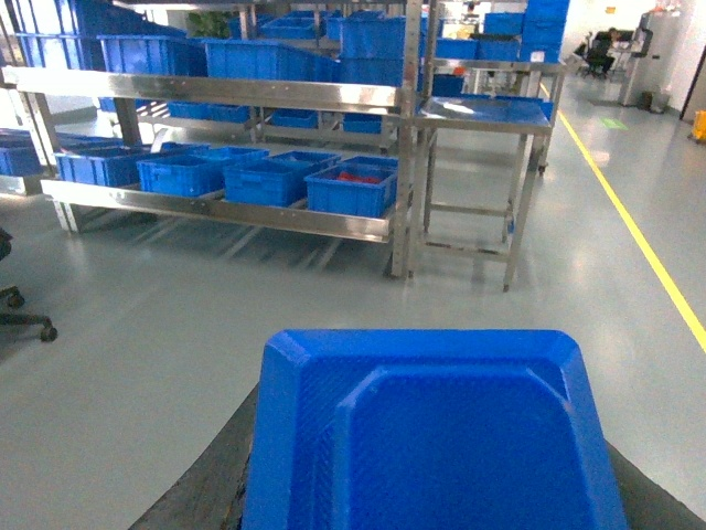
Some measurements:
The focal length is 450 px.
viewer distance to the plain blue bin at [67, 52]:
1.98 m
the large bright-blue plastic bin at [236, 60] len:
0.49 m
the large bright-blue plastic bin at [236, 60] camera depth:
1.84 m
